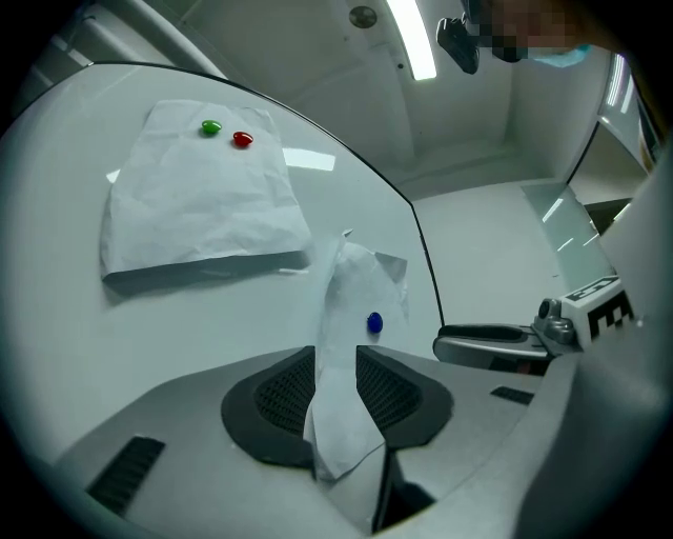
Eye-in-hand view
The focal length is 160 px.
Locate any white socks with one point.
This photo doesn't show any white socks.
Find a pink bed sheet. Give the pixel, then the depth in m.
I can't tell, because I don't see any pink bed sheet.
